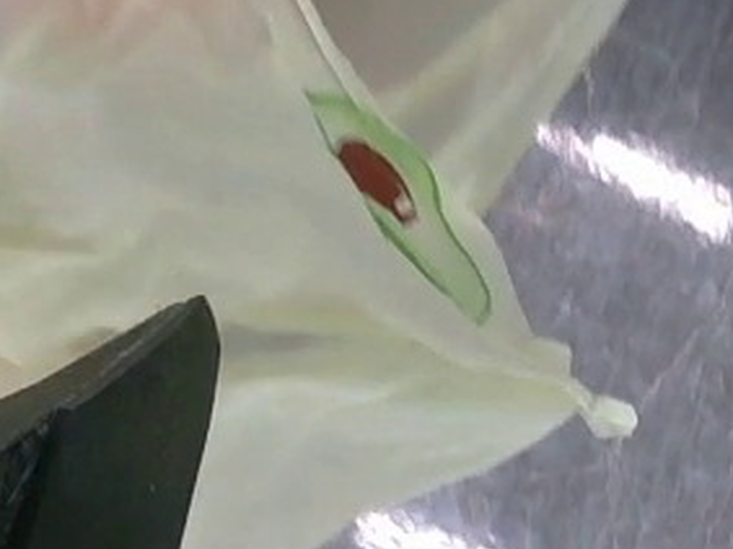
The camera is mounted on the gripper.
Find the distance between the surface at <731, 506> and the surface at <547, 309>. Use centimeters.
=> 9.8
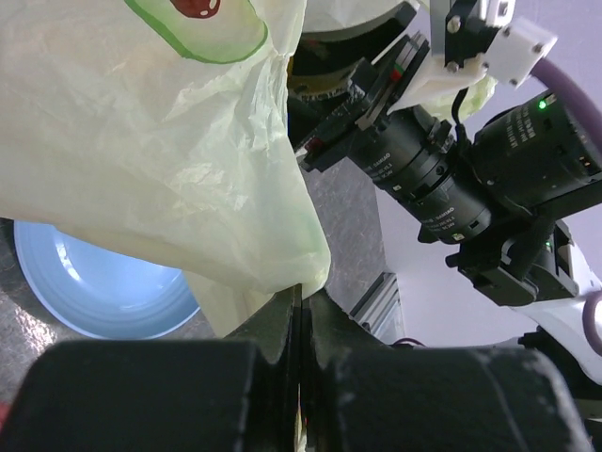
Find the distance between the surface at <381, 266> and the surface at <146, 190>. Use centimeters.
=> 78.8
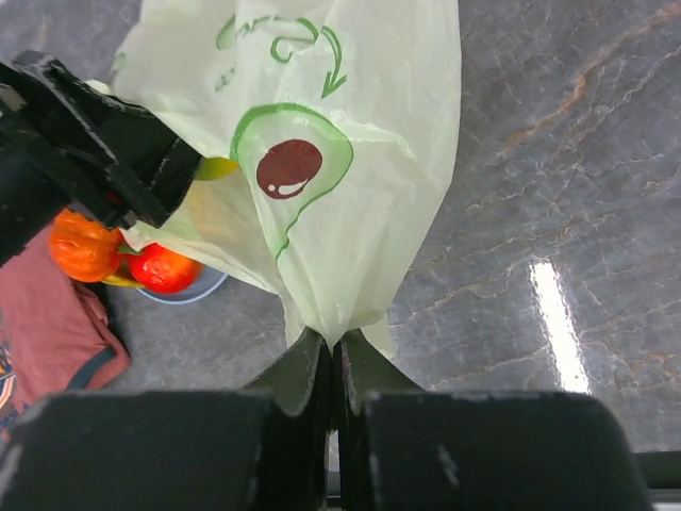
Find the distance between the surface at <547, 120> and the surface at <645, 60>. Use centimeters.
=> 7.8
